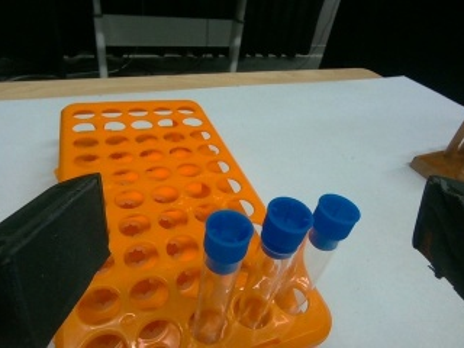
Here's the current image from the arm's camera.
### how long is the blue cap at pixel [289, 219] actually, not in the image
2 cm

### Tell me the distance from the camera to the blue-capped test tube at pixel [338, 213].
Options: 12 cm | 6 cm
12 cm

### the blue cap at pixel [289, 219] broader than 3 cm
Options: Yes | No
No

